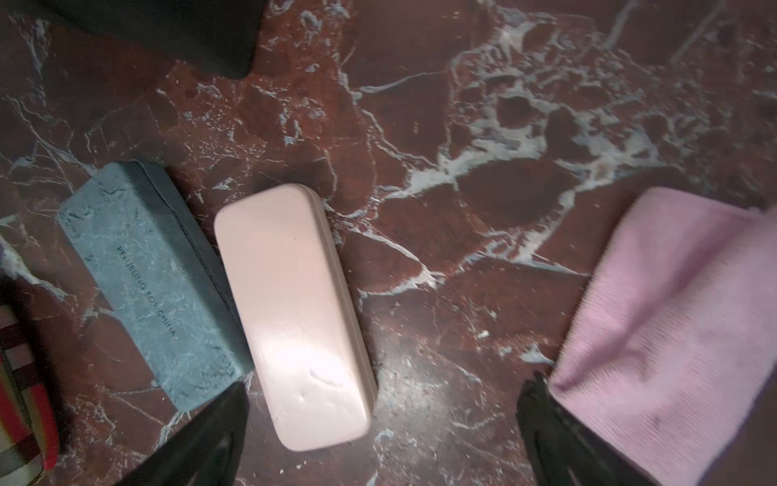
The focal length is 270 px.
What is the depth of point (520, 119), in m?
0.184
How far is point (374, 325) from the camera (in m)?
0.205
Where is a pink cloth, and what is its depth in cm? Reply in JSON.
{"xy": [667, 358], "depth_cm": 15.1}
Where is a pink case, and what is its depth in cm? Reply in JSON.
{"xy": [279, 254], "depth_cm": 17.8}
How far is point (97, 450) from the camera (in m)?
0.237
